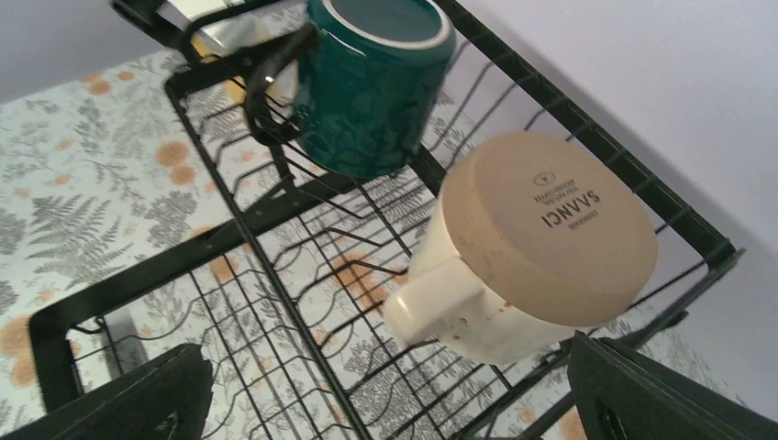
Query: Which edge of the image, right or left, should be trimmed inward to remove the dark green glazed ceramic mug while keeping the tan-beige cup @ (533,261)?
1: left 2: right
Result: 1
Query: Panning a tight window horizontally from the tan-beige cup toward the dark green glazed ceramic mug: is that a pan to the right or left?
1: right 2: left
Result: 2
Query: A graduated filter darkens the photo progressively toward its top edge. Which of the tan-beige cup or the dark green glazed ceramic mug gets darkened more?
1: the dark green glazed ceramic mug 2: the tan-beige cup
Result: 1
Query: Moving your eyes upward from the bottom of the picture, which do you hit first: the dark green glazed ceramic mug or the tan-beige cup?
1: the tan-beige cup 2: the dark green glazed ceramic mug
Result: 1
